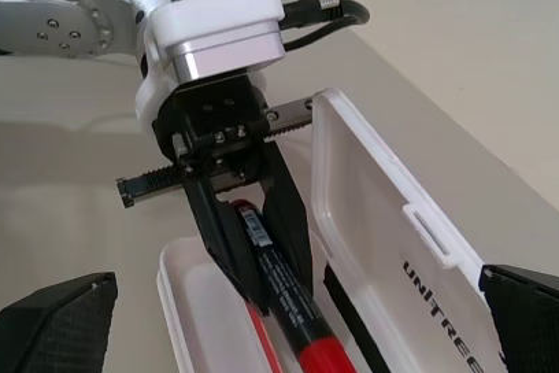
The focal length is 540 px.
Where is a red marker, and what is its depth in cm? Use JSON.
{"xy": [319, 354], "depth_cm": 20.1}
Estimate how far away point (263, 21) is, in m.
0.195
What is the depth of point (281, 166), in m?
0.242
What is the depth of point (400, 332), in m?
0.251
